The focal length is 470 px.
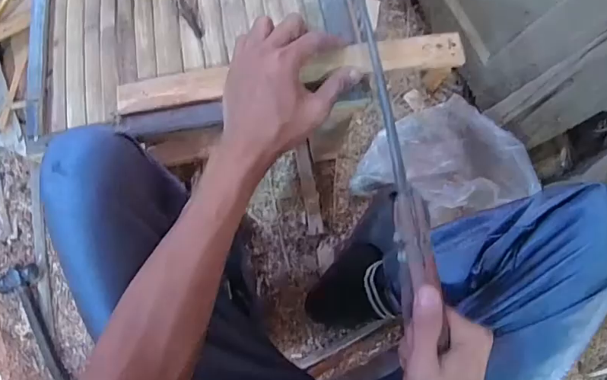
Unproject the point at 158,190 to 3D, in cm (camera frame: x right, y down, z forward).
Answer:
(-11.5, 0.1, 35.7)

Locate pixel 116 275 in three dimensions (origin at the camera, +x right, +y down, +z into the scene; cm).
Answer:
(-14.0, 6.6, 32.9)

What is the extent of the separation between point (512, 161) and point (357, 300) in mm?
327

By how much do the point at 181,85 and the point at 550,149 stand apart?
60.6 centimetres

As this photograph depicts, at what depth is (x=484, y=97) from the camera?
734mm

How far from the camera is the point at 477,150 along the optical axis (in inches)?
27.72

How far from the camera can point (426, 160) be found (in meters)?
0.752

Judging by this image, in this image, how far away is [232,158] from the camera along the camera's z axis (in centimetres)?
35.1

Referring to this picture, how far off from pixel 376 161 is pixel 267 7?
14.78 inches

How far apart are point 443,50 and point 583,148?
0.562m

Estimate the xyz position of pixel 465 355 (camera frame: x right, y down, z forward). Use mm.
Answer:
(111, 116, 297)

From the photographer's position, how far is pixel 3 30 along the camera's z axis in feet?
2.350

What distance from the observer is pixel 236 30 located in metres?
0.425

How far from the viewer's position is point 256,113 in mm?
358

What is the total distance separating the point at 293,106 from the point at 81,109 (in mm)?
219

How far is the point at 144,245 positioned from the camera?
1.094ft

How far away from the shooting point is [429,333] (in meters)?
0.296

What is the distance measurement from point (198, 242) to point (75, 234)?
10.0cm
